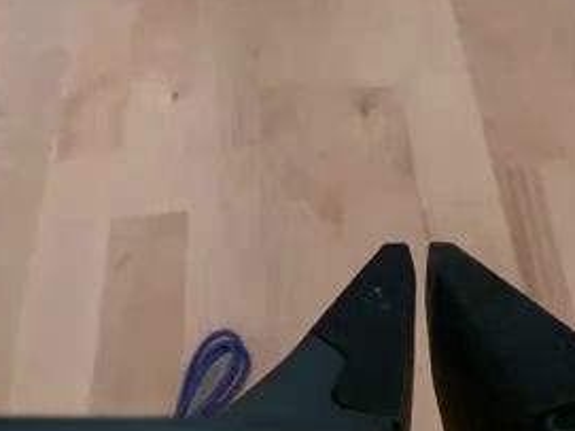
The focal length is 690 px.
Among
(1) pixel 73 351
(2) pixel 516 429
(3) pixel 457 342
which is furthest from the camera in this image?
(1) pixel 73 351

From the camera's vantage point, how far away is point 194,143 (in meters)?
0.453

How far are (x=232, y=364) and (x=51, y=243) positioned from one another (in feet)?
0.468

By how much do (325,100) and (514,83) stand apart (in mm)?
125

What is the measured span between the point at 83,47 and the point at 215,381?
10.89 inches

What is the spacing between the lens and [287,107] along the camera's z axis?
455mm

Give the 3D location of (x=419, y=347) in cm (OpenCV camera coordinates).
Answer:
(6.6, 6.5, 34.3)

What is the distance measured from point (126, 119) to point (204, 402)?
0.668 feet

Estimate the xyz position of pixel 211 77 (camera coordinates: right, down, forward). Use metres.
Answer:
(-0.052, -0.096, 0.478)

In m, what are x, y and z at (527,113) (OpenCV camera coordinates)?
(0.153, -0.065, 0.423)

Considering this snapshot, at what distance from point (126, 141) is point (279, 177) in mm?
109

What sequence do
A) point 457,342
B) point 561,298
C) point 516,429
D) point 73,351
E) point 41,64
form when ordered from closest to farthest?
point 516,429 < point 457,342 < point 561,298 < point 73,351 < point 41,64

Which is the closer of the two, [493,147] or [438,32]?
[493,147]

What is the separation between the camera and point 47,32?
20.70 inches

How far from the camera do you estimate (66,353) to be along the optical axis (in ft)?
1.289

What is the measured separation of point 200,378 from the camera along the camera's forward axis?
0.368m

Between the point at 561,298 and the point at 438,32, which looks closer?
the point at 561,298

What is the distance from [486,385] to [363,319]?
15 mm

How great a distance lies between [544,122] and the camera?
1.369 ft

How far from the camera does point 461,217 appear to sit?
1.294ft

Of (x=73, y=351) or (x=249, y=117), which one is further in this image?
(x=249, y=117)

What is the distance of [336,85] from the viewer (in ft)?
1.503

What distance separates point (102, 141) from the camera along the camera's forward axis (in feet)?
1.527
